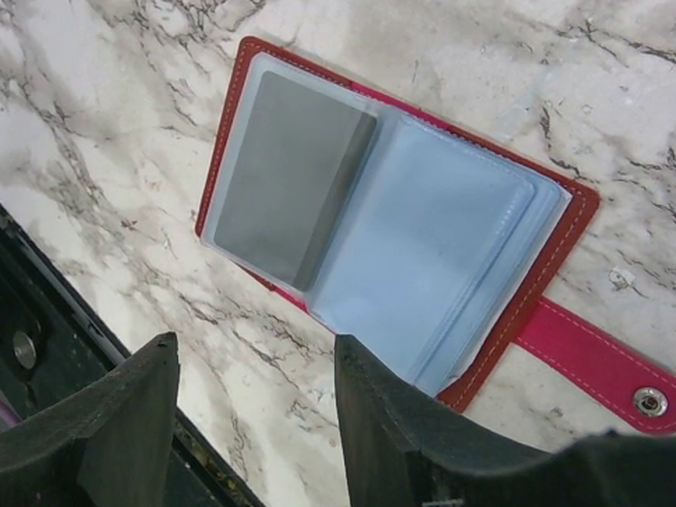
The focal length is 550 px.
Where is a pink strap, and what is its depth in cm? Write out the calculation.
Pixel: (604, 368)
Edge pixels: (591, 395), (623, 345)
Size in pixels = √((623 - 591)² + (395 - 345)²) = 59 px
Real size ≈ 2.1 cm
Depth = focal length · real size / size in pixels = 550 · 2.1 / 59 = 19.6 cm
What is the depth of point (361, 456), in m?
0.099
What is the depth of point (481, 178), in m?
0.193
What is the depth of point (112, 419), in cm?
8.9
